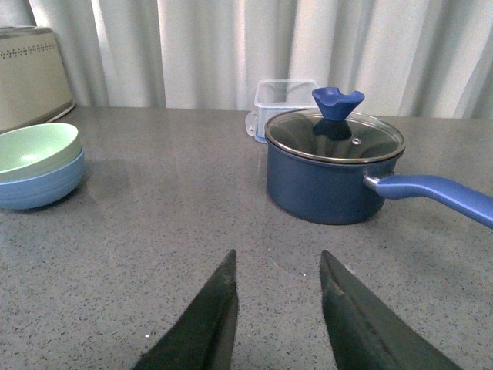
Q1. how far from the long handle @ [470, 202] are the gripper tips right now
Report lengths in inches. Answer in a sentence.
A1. I estimate 8.7 inches.

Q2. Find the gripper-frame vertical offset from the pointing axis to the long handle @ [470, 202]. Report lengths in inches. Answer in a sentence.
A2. It's 2.4 inches down in the gripper's frame.

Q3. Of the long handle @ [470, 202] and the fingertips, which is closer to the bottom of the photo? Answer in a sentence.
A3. The fingertips are closer to the bottom edge than the long handle @ [470, 202].

